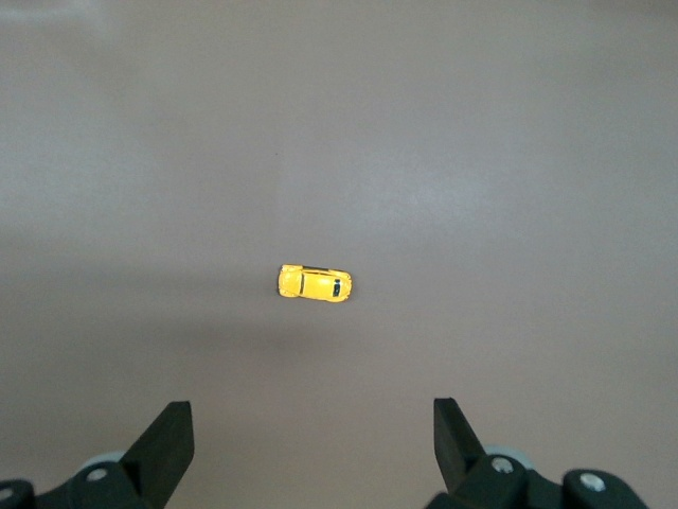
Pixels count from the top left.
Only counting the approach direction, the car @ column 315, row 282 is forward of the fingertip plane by 16.1 inches.
